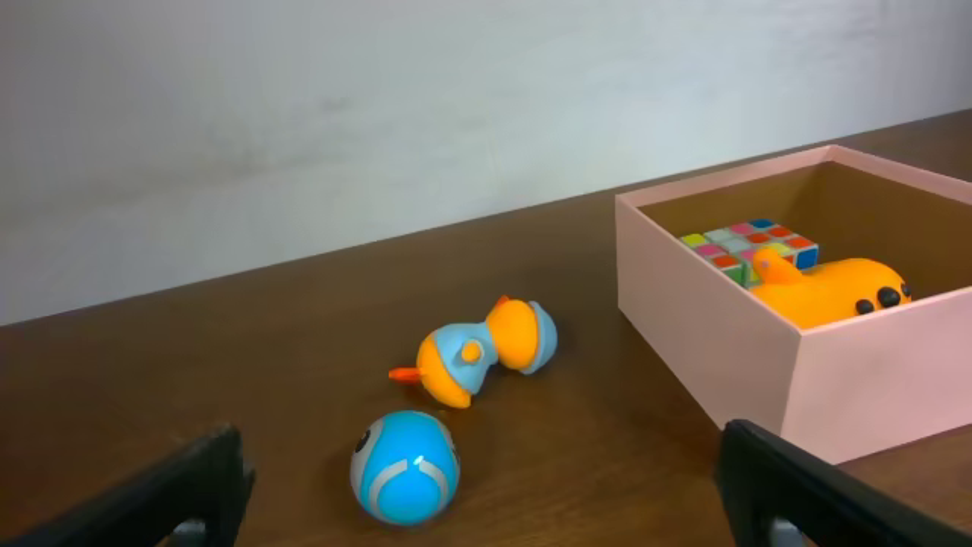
Find the gripper displacement, left-right and up-down in the camera view, that aligns it with the blue ball toy @ (403, 461). (in centimeters) No need to be exact. left: 4 cm; down: 12 cm
my fingertips and the colour-tiled puzzle cube, less than 62 cm apart? yes
How far would the fingers have to move in a straight line to touch the yellow toy @ (511, 341) in centimeters? No need to be exact. 25 cm
What depth does the camera see the blue ball toy @ (403, 461) at in centimeters? No need to be exact. 25 cm
